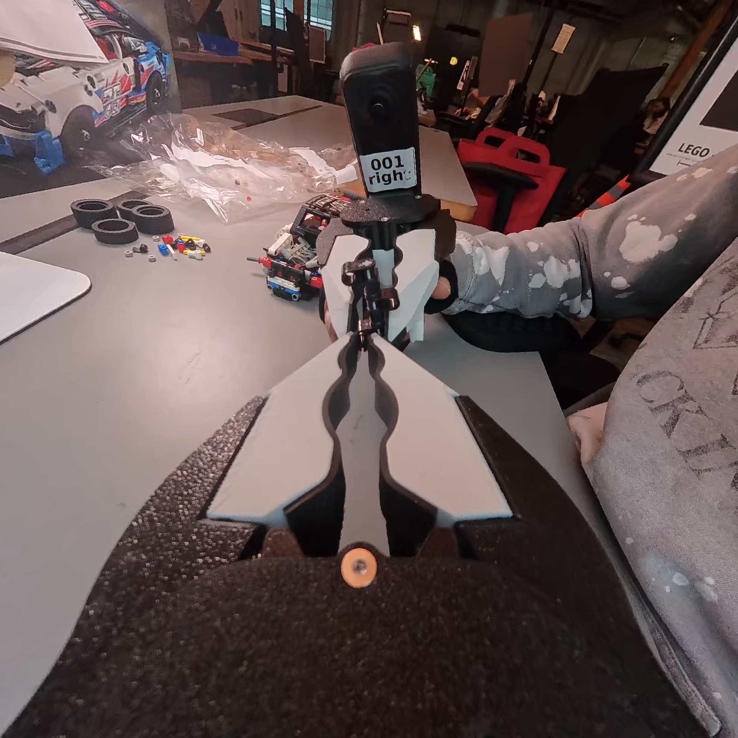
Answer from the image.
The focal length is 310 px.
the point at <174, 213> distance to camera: 17.8in.
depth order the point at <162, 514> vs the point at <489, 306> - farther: The point at <489, 306>.
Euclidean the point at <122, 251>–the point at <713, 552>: 22.5in.
